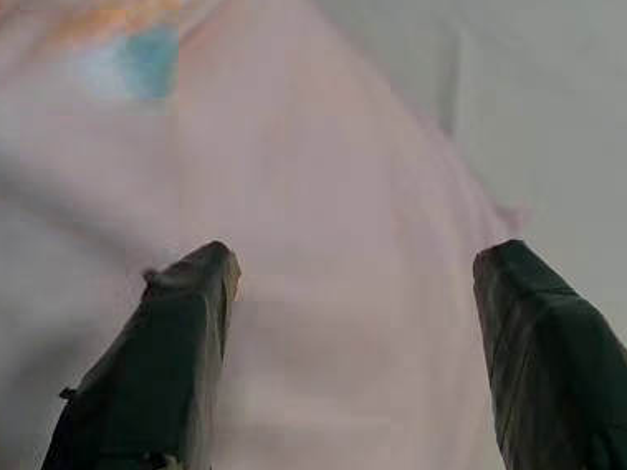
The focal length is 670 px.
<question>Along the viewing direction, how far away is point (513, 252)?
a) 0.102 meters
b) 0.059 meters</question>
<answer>a) 0.102 meters</answer>
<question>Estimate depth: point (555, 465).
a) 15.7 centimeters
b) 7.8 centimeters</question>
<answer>b) 7.8 centimeters</answer>
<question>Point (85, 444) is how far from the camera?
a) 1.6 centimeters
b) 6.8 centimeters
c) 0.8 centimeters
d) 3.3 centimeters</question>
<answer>b) 6.8 centimeters</answer>
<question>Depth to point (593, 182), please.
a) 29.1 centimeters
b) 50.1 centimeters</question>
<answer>b) 50.1 centimeters</answer>
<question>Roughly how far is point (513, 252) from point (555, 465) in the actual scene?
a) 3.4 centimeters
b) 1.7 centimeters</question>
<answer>a) 3.4 centimeters</answer>
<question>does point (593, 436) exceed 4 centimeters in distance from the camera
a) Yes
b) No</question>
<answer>a) Yes</answer>
